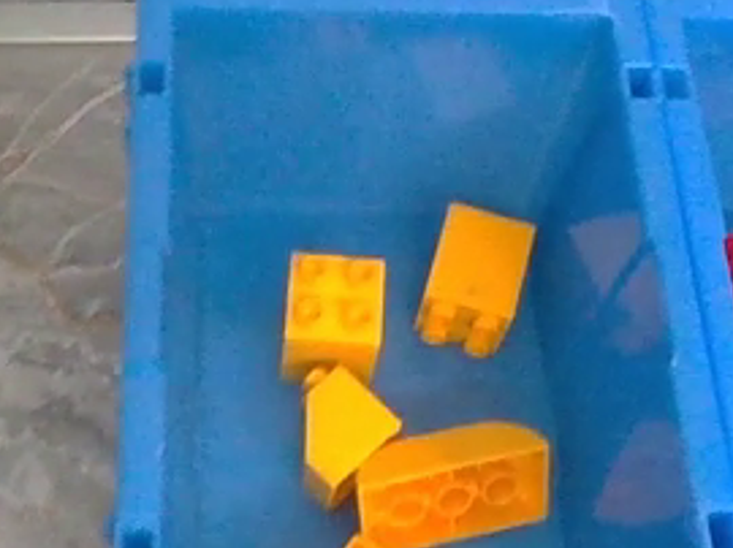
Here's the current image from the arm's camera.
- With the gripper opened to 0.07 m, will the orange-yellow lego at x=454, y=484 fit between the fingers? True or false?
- True.
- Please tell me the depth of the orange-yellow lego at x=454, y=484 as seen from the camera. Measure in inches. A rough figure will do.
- 14 in.
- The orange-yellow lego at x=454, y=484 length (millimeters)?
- 65 mm.
